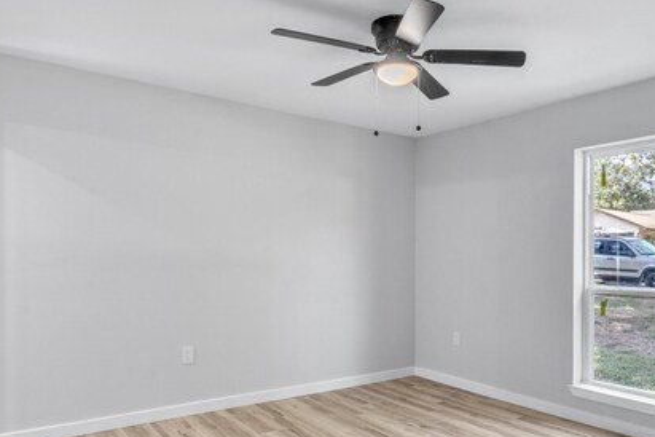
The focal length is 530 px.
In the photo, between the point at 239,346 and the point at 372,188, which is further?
the point at 372,188

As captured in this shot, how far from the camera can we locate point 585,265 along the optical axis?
3.92 metres

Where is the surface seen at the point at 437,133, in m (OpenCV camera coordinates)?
(1.11, -0.84, 5.28)

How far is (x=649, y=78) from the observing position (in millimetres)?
3483

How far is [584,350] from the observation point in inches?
151

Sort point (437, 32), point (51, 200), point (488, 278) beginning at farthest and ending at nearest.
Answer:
point (488, 278)
point (51, 200)
point (437, 32)

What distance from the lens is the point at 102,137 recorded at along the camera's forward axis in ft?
13.1

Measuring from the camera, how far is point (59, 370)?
12.3 feet

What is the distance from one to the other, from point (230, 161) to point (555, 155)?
2.61 meters

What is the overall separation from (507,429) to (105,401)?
9.36 feet

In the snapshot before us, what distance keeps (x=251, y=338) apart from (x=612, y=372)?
2.87 m

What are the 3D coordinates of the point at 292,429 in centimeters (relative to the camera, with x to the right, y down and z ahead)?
(-24, 151, 375)

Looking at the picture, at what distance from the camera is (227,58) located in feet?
11.6

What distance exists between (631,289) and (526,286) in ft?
2.79

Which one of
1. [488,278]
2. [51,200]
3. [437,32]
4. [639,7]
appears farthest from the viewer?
[488,278]

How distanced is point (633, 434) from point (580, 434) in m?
0.36

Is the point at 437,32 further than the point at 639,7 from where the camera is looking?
Yes

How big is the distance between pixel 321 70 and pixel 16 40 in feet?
5.85

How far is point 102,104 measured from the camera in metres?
4.02

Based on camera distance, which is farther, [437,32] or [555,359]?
[555,359]

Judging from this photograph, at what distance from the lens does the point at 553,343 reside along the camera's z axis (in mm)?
3980

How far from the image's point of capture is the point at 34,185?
3.78m

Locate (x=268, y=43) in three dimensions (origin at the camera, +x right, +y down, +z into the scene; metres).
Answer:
(-0.33, -1.01, 3.28)
